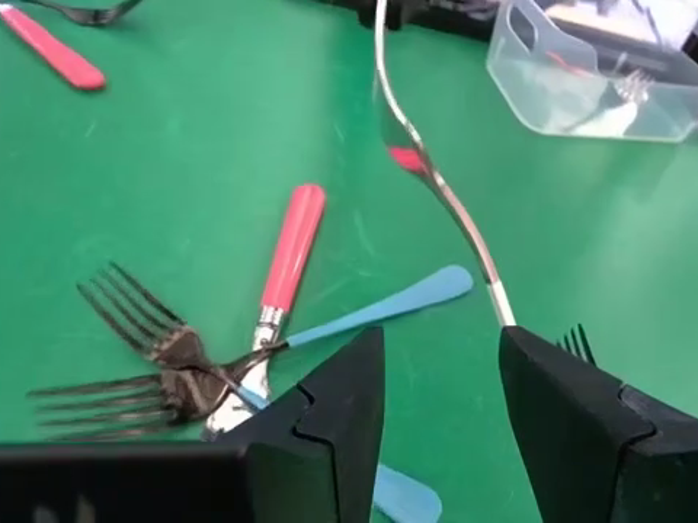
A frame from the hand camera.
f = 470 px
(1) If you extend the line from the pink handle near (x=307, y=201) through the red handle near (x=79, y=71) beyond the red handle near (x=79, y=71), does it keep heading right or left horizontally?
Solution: left
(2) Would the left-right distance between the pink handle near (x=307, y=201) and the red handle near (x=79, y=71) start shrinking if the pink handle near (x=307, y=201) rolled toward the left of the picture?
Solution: yes
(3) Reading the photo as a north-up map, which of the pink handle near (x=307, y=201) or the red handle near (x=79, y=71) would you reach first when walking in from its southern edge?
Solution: the pink handle
